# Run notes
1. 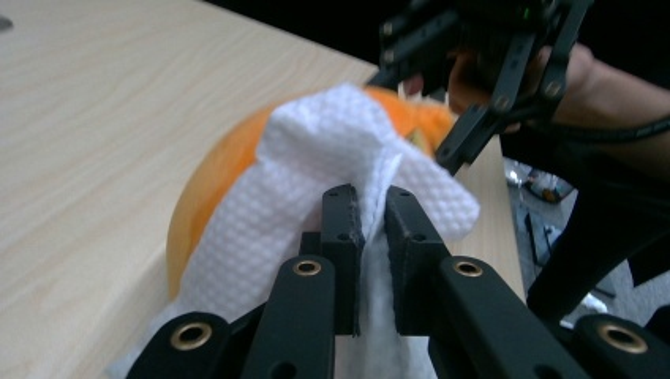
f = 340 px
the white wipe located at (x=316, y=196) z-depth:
3.9 inches
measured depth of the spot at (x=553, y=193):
61.2 inches
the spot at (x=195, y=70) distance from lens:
13.7 inches
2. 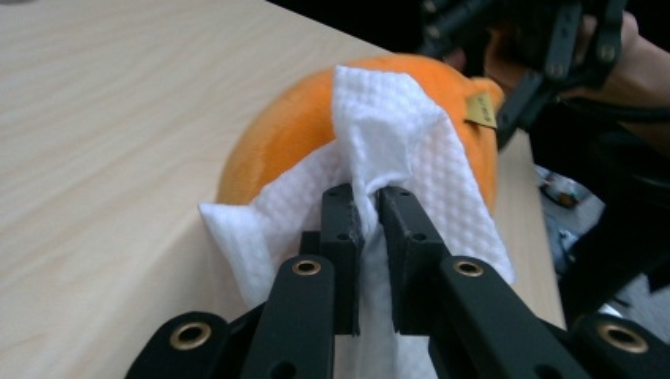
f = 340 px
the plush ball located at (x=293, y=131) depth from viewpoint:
4.3 inches
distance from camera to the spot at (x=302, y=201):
3.9 inches
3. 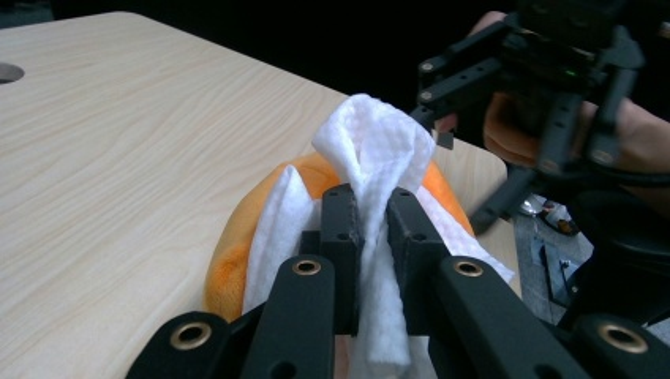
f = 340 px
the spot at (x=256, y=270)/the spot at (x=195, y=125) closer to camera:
the spot at (x=256, y=270)
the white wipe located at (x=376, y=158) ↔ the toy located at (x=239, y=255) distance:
2.1 inches
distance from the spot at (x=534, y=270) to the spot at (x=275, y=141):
51.8 inches
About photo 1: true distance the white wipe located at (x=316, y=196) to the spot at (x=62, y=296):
5.8 inches
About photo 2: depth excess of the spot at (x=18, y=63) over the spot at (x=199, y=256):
2.8 inches
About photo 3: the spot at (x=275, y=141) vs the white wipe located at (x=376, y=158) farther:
the spot at (x=275, y=141)
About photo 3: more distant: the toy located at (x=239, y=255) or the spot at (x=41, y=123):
the spot at (x=41, y=123)
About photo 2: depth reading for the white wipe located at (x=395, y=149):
3.9 inches
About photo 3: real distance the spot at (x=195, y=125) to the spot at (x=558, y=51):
11.8 inches
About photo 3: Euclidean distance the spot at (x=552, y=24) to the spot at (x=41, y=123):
14.8 inches
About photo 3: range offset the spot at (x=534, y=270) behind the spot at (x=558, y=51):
44.3 inches
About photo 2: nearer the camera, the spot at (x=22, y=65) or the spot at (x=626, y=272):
the spot at (x=22, y=65)
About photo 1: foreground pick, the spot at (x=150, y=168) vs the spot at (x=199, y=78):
the spot at (x=150, y=168)
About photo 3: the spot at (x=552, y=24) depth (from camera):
7.0 inches
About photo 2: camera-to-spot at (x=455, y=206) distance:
3.9 inches
